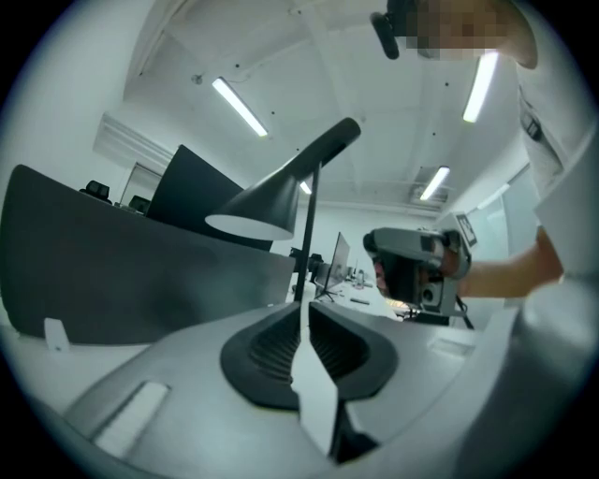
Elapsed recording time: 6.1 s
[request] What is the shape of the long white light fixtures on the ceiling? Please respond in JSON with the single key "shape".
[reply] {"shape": "straight, narrow bar"}
[request] Which is nearer to the camera, would you say: point 201,268 or point 379,123?
[reply] Point 201,268.
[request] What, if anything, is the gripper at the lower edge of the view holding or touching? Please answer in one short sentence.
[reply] The gripper does not appear to be clearly holding anything.
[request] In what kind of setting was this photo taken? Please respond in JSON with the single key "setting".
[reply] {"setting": "office"}
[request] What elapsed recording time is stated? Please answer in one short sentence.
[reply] The stated elapsed recording time is 6.1 s.
[request] Distance from camera to the shade at 252,210: does it exceed 0.4 m? Write 1 for yes and 0 for no.
[reply] 0
